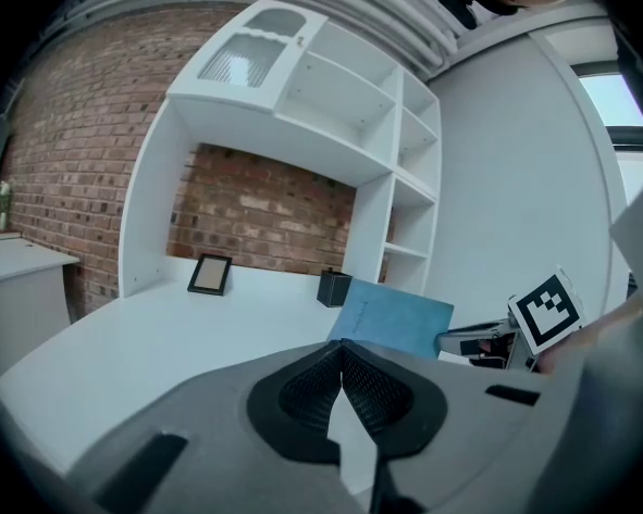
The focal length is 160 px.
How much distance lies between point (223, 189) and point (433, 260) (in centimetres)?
115.2

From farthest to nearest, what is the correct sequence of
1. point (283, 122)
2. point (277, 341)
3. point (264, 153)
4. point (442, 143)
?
point (442, 143) → point (264, 153) → point (283, 122) → point (277, 341)

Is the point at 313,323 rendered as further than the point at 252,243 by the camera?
No

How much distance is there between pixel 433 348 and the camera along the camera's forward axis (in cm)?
18.7

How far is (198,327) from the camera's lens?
0.280m

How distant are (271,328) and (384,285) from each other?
2.039ft

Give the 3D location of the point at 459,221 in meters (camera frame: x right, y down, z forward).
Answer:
(0.790, -0.210, 0.755)

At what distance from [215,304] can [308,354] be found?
1.382 ft

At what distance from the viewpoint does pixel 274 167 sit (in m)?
0.625

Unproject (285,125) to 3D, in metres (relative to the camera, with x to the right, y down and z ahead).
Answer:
(-0.099, -0.345, 0.364)

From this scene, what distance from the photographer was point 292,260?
2.295 ft

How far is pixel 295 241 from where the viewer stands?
0.696m

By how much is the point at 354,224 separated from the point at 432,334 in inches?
21.07

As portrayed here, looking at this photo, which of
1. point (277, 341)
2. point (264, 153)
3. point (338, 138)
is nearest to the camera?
point (277, 341)

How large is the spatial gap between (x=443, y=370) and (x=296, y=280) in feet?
1.991

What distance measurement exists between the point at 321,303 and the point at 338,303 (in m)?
0.063

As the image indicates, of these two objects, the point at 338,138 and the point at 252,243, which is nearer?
the point at 338,138

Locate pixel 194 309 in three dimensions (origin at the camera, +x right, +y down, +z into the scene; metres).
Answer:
(-0.310, 0.125, 0.340)

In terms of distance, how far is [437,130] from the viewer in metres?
0.564

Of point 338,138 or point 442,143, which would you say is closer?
point 338,138

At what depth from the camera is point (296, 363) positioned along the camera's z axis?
0.247ft

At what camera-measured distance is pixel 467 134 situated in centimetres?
67.4

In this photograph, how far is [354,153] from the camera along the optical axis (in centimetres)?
44.2
